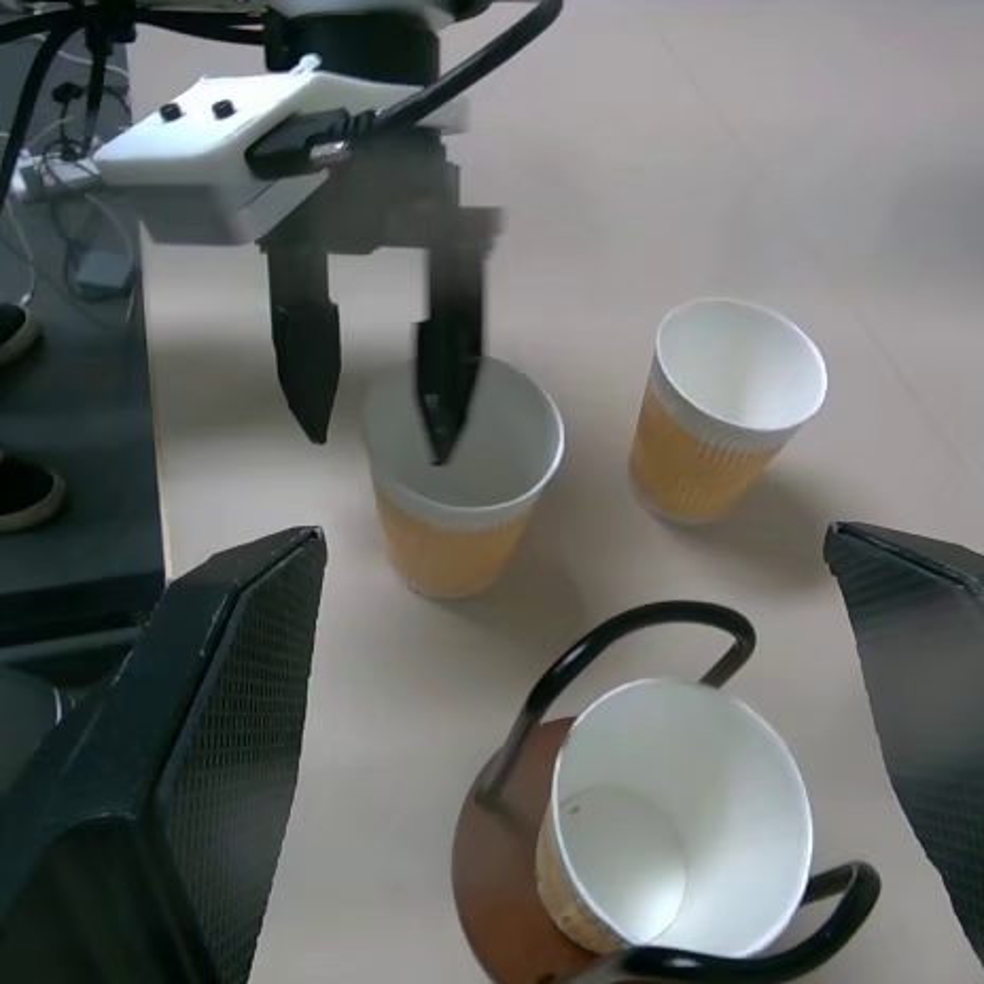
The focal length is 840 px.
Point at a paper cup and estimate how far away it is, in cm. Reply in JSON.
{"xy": [736, 374], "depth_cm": 37.8}
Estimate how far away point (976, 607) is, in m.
0.074
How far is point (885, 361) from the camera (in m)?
0.467
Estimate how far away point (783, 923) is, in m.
0.214
